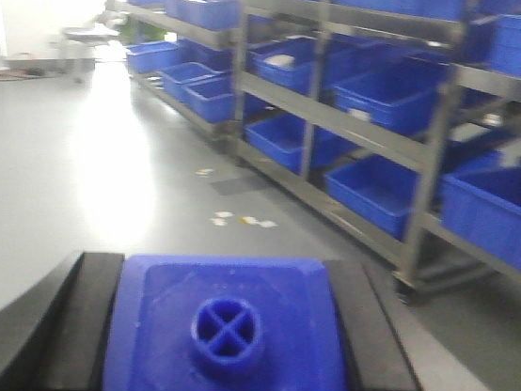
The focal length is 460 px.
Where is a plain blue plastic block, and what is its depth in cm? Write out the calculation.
Position in the image: (227, 337)
Edge pixels: (108, 344), (339, 344)
Size in pixels = 339 − 108 = 231 px
Actual size ≈ 4.3 cm
Depth = focal length × actual size / size in pixels = 460 × 4.3 / 231 = 8.6 cm
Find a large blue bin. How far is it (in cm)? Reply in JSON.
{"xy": [277, 137], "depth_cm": 259.3}
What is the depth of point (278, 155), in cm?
236.2
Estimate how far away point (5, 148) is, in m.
2.777
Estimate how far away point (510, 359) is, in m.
1.467
